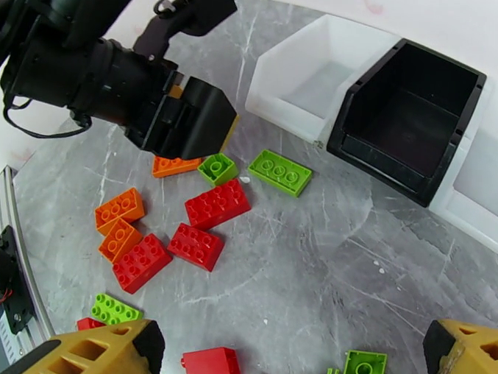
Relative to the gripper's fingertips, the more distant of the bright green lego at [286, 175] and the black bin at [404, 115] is the black bin.
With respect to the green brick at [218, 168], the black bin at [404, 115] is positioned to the right in the frame.
